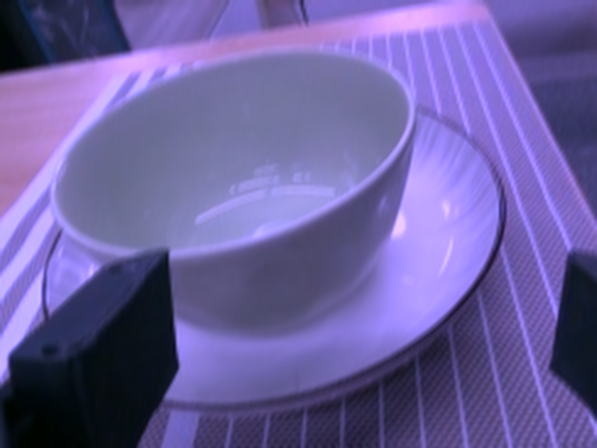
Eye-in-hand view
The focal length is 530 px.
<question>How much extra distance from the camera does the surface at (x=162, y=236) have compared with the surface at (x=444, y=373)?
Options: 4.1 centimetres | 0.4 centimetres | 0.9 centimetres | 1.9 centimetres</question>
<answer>4.1 centimetres</answer>
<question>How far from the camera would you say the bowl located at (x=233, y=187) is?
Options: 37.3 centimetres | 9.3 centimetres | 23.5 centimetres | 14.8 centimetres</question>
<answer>23.5 centimetres</answer>
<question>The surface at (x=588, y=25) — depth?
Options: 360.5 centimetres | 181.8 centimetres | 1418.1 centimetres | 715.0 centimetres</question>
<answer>181.8 centimetres</answer>
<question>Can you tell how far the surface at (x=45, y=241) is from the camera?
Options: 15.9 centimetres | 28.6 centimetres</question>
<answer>28.6 centimetres</answer>
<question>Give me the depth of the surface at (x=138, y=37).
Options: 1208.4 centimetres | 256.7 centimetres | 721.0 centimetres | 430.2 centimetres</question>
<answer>256.7 centimetres</answer>
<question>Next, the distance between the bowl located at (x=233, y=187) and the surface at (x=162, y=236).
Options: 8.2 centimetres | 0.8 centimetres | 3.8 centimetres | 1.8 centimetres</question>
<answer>3.8 centimetres</answer>
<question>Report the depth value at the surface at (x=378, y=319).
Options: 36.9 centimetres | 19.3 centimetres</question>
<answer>19.3 centimetres</answer>
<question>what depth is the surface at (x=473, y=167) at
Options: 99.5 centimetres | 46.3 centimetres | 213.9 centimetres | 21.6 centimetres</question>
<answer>21.6 centimetres</answer>
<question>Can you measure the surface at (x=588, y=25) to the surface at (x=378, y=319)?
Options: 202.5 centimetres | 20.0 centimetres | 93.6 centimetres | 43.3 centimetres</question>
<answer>202.5 centimetres</answer>
